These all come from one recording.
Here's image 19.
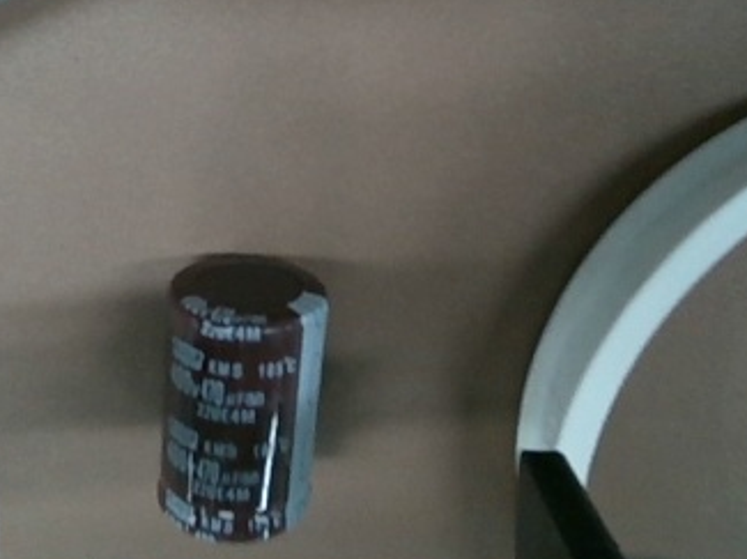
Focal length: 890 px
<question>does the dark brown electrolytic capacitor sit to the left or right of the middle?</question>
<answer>Left</answer>
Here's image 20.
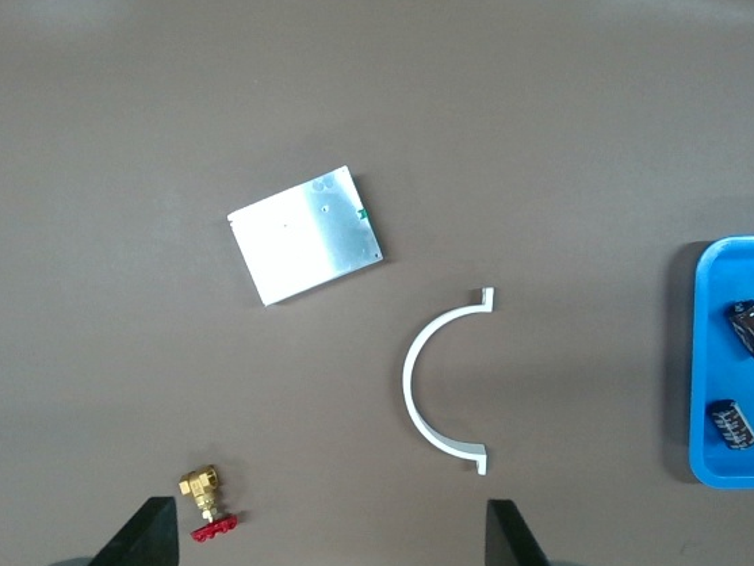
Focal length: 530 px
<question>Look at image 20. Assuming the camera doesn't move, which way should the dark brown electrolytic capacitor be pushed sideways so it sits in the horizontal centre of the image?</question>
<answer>Left</answer>
